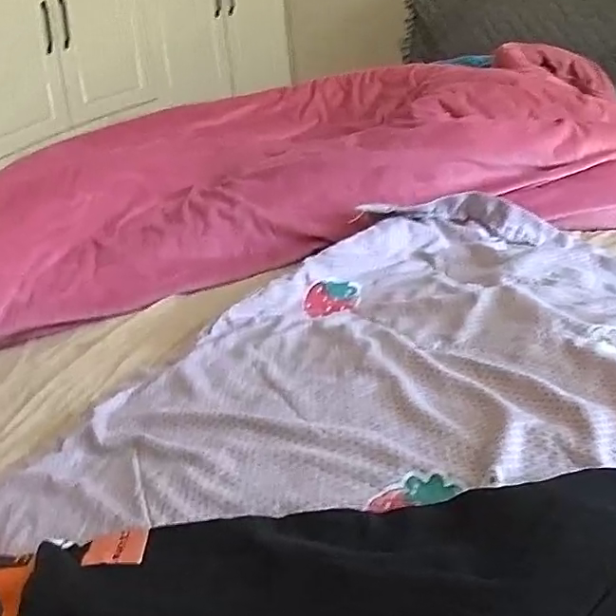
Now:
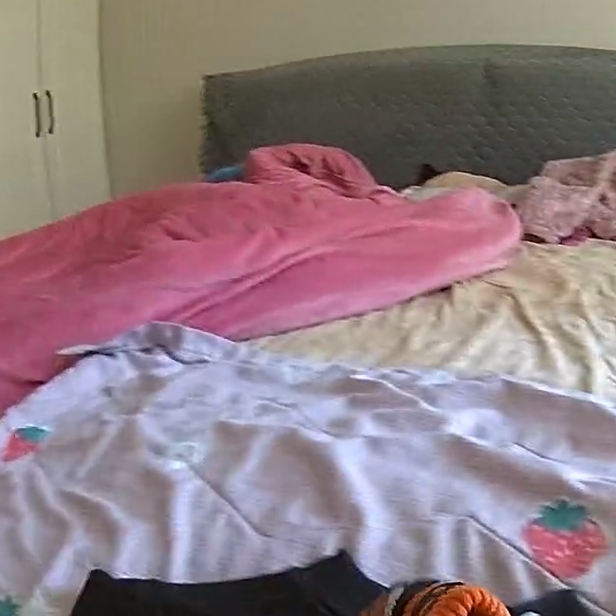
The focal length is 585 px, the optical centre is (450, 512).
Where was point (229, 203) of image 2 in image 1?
[509, 89]
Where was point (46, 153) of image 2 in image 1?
[225, 35]
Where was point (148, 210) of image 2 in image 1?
[407, 84]
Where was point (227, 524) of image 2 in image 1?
out of view
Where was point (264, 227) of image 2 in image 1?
[565, 119]
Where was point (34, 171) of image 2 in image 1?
[213, 50]
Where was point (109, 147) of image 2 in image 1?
[291, 34]
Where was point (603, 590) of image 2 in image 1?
out of view
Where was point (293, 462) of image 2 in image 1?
out of view
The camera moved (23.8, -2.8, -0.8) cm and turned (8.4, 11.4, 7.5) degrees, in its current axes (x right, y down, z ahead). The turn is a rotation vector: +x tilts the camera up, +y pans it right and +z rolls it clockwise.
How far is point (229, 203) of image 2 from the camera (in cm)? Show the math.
In image 1: (509, 89)
Lens distortion: too large to triangulate
Depth by eye ≈ 85.2 cm
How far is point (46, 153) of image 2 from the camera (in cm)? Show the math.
In image 1: (225, 35)
Lens distortion: too large to triangulate
Depth by eye ≈ 167.7 cm
